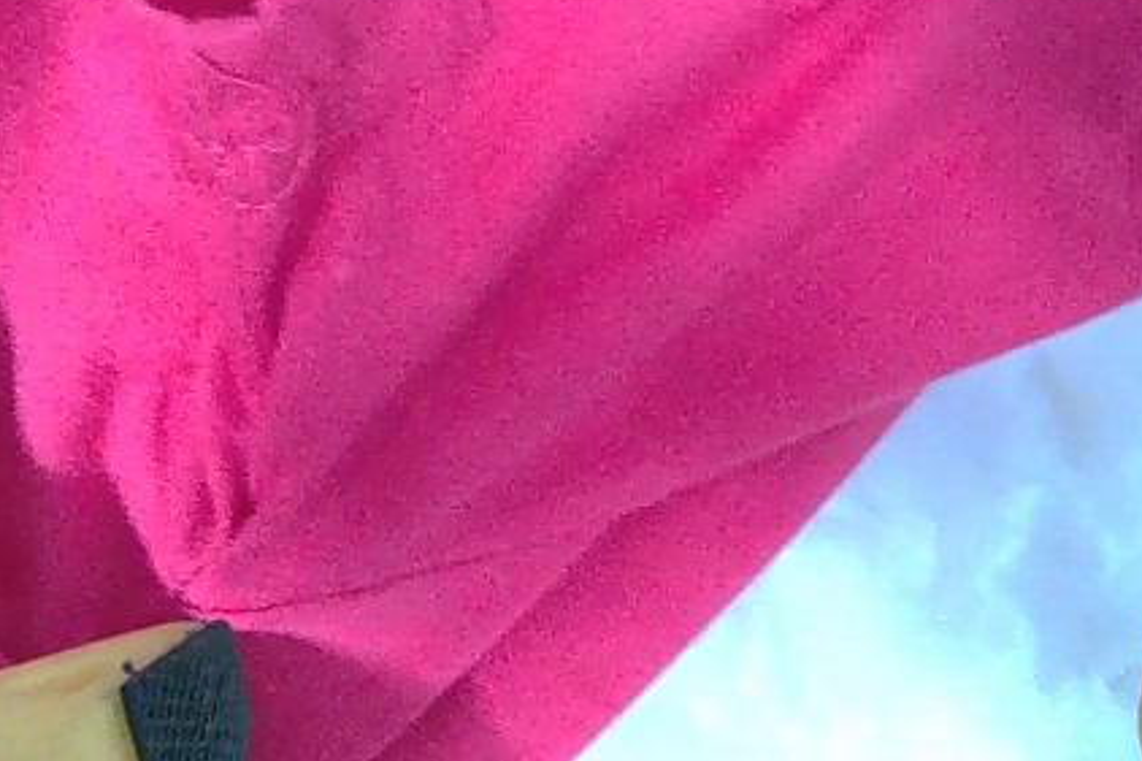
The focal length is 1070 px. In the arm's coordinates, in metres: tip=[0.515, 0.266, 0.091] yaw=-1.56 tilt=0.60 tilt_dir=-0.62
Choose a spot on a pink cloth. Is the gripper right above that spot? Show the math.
Pink cloth: pixel (455, 88)
Spot straight below the gripper: (535, 538)
Offset right in the image ≈ -0.013 m
Offset up in the image ≈ 0.059 m
Image right, in the arm's axes = (cos(yaw), sin(yaw)) = (cos(-1.56), sin(-1.56)) = (0.011, -1.000)
Image up, in the arm's axes = (-sin(yaw), cos(yaw)) = (1.000, 0.011)
Move = offset right · image right + offset up · image up = -0.013 · (0.011, -1.000) + 0.059 · (1.000, 0.011) = (0.059, 0.014) m
Goal = tip + move = (0.515, 0.266) + (0.059, 0.014) = (0.574, 0.280) m
Distance to move = √(0.059² + 0.014²) = 0.061 m
Lined up (within 0.02 m)? 0.061 ≥ 0.02, so no
